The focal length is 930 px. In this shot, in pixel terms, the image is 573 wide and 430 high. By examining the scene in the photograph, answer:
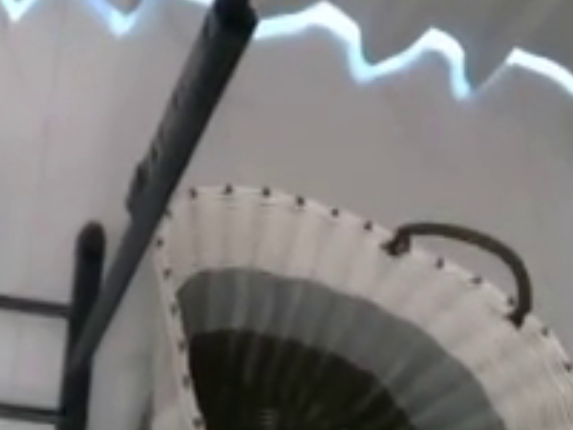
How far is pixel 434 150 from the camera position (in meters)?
1.604

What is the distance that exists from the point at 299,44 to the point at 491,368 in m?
0.776

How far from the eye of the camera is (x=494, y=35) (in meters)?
1.597

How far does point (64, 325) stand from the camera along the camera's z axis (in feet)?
4.062

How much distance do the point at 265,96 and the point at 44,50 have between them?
0.365 meters

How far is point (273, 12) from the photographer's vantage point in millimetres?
1572

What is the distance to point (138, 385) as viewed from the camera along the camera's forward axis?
123.1 centimetres

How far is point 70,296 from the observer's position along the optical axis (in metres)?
1.256

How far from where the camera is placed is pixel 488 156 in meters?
1.640

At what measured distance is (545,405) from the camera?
946mm

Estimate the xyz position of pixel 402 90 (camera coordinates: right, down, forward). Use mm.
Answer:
(195, -217, 1635)

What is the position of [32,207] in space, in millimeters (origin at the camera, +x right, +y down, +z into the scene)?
(-367, -10, 1298)

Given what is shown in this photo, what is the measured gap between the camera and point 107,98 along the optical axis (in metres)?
1.419

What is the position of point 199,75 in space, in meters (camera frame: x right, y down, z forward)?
(-0.061, -0.094, 0.623)
